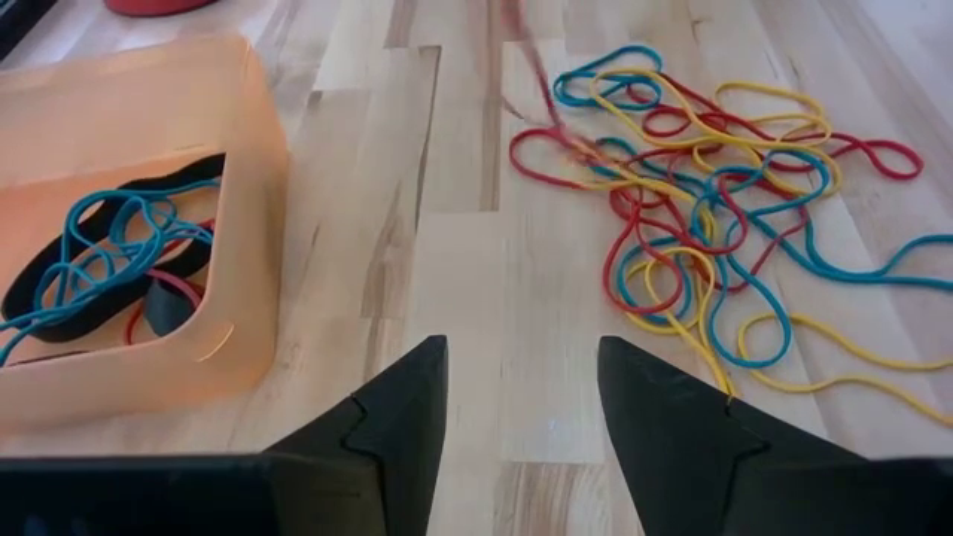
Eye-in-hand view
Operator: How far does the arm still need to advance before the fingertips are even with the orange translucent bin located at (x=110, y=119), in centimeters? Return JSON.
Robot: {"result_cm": 19.5}
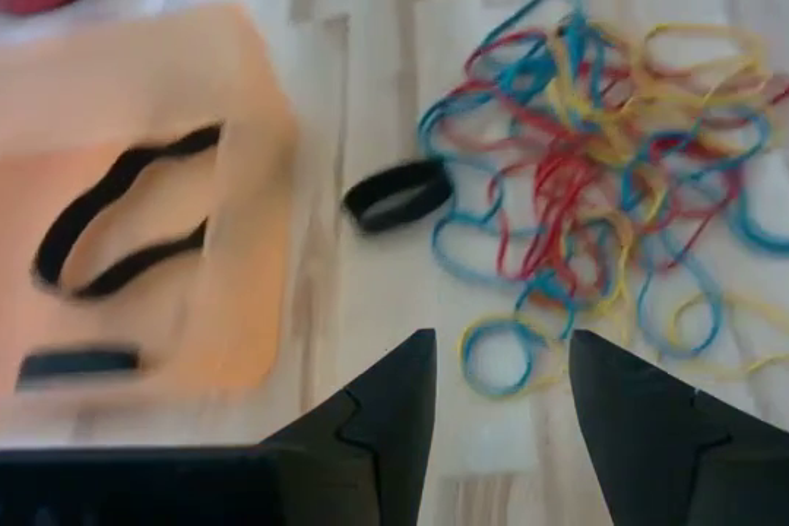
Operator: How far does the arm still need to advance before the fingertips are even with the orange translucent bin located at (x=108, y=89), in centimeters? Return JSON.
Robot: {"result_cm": 18.7}
